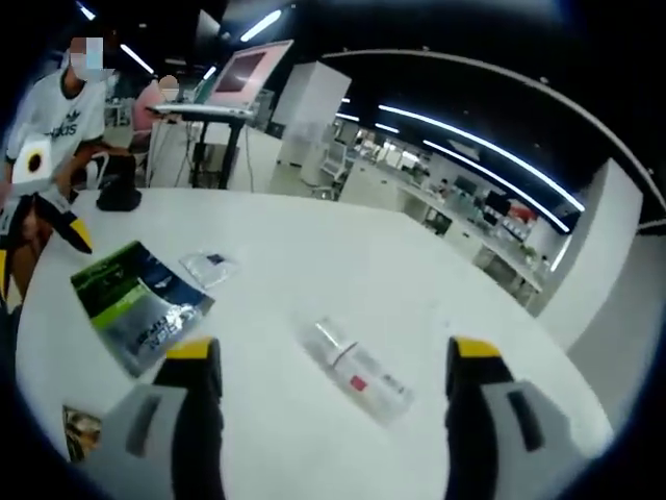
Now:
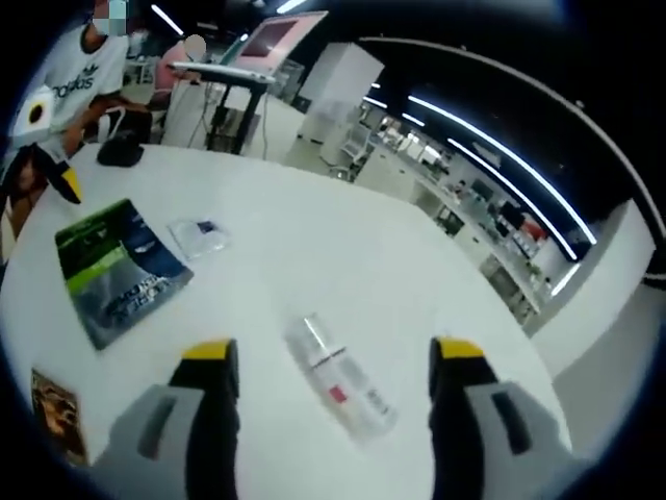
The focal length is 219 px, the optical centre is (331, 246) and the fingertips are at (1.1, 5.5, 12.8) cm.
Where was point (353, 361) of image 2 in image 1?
[365, 352]
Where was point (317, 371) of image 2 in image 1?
[337, 367]
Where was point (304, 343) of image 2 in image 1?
[321, 345]
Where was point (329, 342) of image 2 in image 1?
[342, 340]
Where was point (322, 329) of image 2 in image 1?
[334, 331]
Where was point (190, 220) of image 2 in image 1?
[200, 254]
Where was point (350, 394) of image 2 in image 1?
[368, 381]
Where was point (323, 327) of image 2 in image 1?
[335, 328]
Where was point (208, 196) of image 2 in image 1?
[211, 231]
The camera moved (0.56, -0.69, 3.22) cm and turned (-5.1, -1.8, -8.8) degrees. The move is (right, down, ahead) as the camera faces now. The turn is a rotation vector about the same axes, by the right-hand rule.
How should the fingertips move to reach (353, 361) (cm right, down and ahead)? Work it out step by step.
Match in image 1: (365, 352)
Lens distortion: small
Corrected for the turn = (365, 352) rotated by (5.1, 1.8, 8.8) degrees = (356, 334)
Disparity in y = 334 - 361 = -27 px
Pixels from centre = 334 - 246 = 88 px
Depth = (focal length × move down - pixels from centre × move ahead) / disparity = (219 × (-0.69) - 88 × 3.22) / (-27) = (-151.11 - 283.36) / (-27) = -434.47 / (-27) = 16.1 cm
Right of the camera ≈ 1.8 cm
Down from the camera ≈ 9.4 cm
From the fingertips = (right, down, depth) - fingertips = (1.8, 9.4, 16.1) - (1.1, 5.5, 12.8) = (0.7, 3.9, 3.3) cm
Between the fingers? no
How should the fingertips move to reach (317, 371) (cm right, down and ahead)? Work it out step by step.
Match in image 1: (337, 367)
Lens distortion: large, but it mostly cancels out here
Corrected for the turn = (337, 367) rotated by (5.1, 1.8, 8.8) degrees = (327, 343)
Disparity in y = 343 - 371 = -28 px
Pixels from centre = 343 - 246 = 97 px
Depth = (focal length × move down - pixels from centre × move ahead) / disparity = (219 × (-0.69) - 97 × 3.22) / (-28) = (-151.11 - 312.34) / (-28) = -463.45 / (-28) = 16.6 cm
Right of the camera ≈ -1.2 cm
Down from the camera ≈ 10.7 cm
From the fingertips = (right, down, depth) - fingertips = (-1.2, 10.7, 16.6) - (1.1, 5.5, 12.8) = (-2.3, 5.2, 3.8) cm
Between the fingers? no
